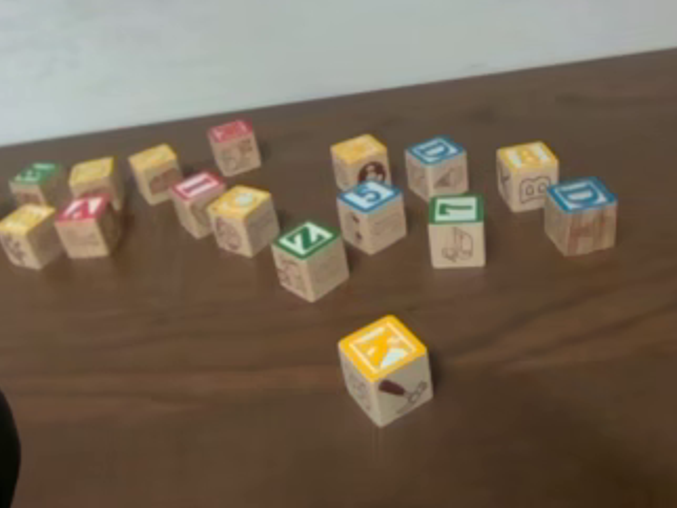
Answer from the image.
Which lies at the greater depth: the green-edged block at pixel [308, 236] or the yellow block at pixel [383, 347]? green-edged block
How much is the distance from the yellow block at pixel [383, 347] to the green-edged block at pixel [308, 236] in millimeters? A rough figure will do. 100
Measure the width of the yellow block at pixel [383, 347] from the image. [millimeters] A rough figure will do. 29
